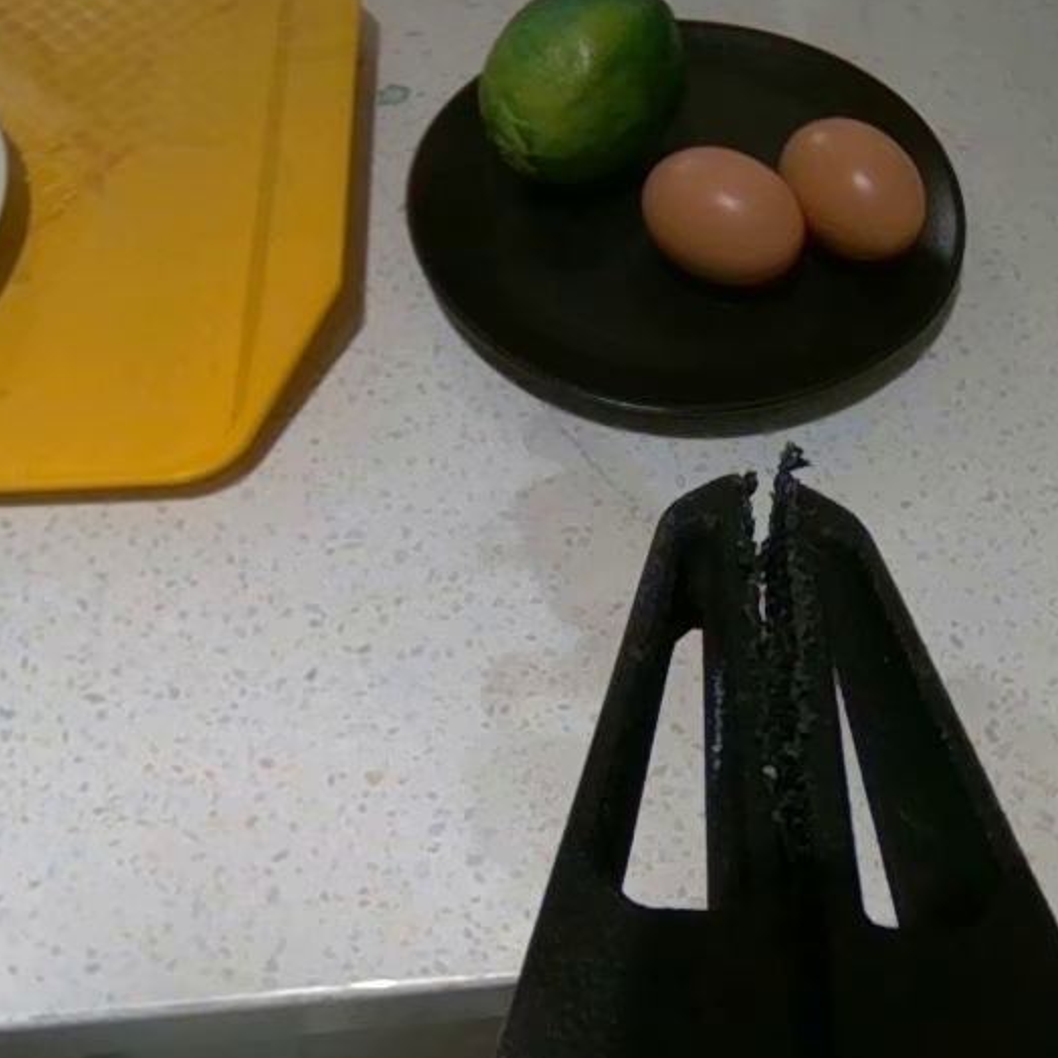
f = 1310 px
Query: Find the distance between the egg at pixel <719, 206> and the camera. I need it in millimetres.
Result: 440 mm.
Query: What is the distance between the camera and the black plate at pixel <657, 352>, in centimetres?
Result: 45.2 cm.
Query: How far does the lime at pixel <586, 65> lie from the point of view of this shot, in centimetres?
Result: 44.1 cm.
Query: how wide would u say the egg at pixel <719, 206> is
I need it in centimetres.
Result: 5.8 cm.
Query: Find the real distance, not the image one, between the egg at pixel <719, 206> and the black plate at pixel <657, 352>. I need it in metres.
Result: 0.053 m.
